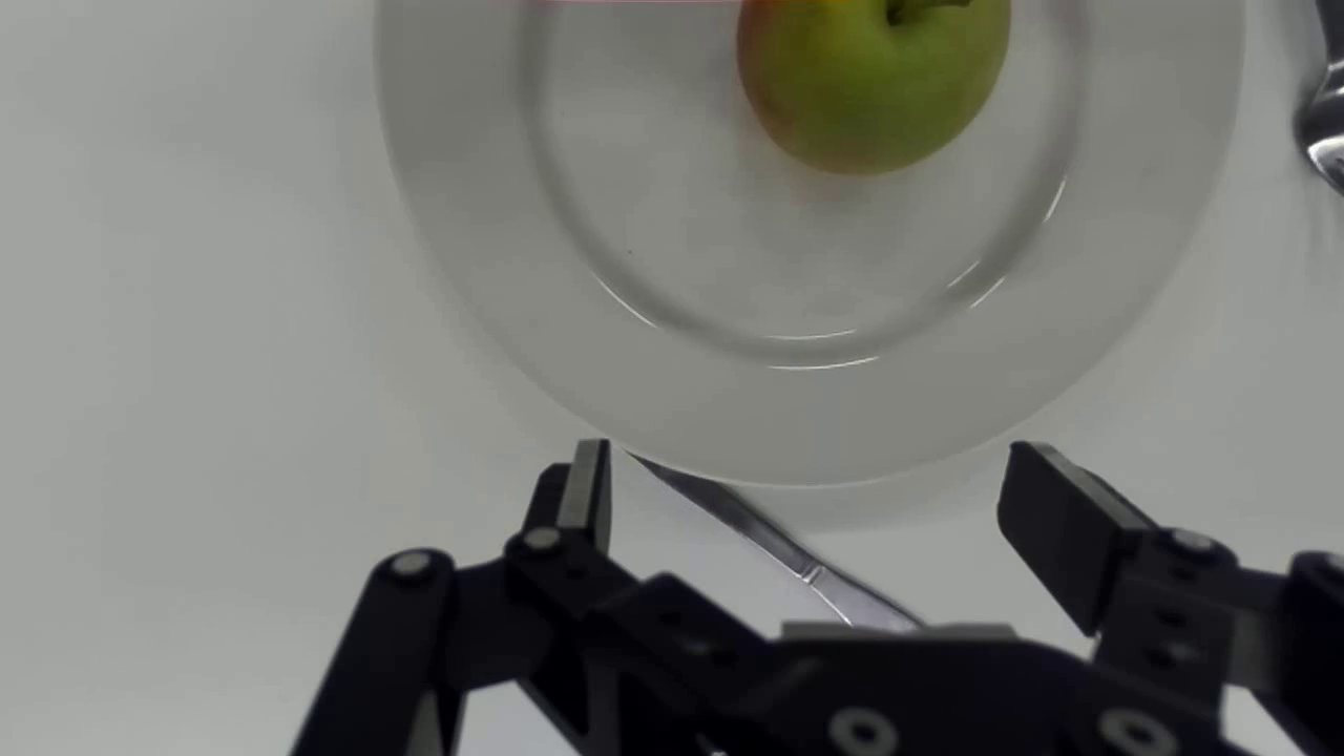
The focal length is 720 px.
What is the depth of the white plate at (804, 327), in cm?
22.2
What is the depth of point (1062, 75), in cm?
22.9
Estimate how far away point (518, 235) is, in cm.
22.3
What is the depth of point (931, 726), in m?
0.07
